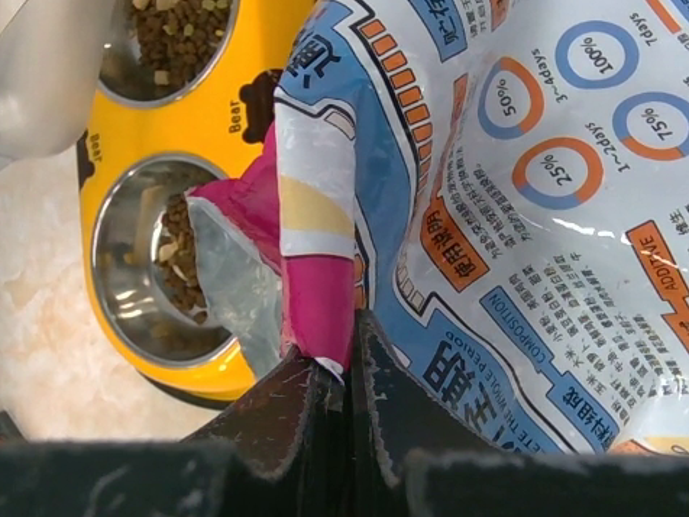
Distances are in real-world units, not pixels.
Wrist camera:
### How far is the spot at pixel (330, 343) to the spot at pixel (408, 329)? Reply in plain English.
The actual distance between the spot at pixel (330, 343) and the spot at pixel (408, 329) is close to 2.7 inches.

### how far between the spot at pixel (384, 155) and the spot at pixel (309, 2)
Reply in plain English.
distance from the spot at pixel (384, 155) to the spot at pixel (309, 2) is roughly 11.5 inches

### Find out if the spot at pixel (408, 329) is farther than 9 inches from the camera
no

